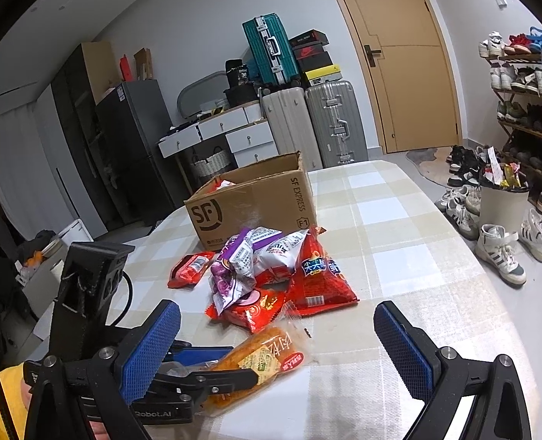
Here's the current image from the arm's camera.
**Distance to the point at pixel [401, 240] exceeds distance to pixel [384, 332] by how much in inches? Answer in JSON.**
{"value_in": 8.2}

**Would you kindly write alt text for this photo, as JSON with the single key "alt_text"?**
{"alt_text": "A black gripper with blue pads reaches over a white table holding colourful packets and an open cardboard box, in a room with luggage and shoes."}

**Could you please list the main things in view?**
In view are a white table with a cardboard box and several shiny packets, a black gripper with blue oval pads, suitcases, a wooden door, and shoes on a rack and on the floor.

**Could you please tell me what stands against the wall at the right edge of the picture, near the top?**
It is a rack with shoes on its shelves.

